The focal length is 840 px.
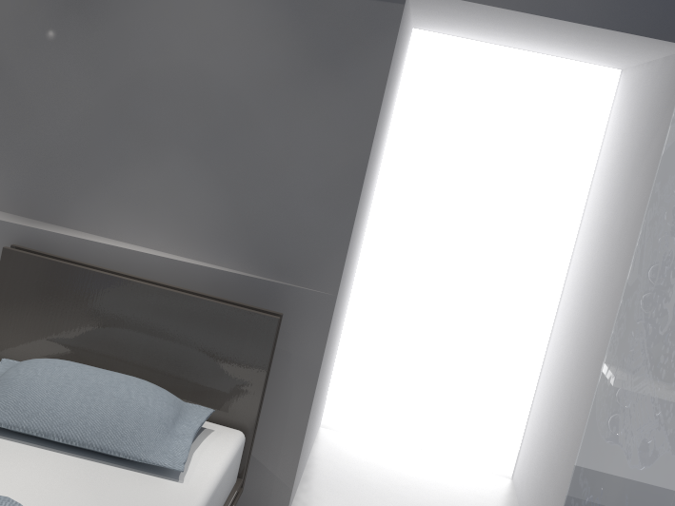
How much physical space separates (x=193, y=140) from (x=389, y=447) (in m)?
1.97

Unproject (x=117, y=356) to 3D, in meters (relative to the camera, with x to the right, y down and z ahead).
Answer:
(-0.77, 0.36, 2.95)

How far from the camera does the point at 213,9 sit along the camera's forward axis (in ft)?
9.73

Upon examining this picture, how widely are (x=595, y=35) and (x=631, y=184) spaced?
587 millimetres

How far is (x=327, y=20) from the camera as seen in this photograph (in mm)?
2931

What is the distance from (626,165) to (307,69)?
1.35 meters

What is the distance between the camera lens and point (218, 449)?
106 inches

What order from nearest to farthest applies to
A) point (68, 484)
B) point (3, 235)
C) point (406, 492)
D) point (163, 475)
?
point (68, 484) → point (163, 475) → point (3, 235) → point (406, 492)

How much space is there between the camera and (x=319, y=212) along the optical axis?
303 cm

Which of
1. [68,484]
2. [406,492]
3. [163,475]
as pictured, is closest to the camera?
[68,484]

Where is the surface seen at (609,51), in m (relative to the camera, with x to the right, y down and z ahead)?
(1.07, -0.79, 3.37)

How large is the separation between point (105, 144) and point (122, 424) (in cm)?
112

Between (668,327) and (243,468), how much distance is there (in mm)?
1456

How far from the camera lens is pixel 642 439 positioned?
2.41 meters

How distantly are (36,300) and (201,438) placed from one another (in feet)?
2.60

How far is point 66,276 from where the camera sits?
2.94 m

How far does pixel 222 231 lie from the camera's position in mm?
3081

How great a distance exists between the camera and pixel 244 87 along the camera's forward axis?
3.00 meters

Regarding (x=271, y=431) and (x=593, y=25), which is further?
(x=271, y=431)

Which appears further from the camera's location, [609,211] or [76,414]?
[609,211]

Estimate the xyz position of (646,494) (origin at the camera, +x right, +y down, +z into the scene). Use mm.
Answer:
(796, 622, 2276)

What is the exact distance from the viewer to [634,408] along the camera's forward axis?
2.53 meters
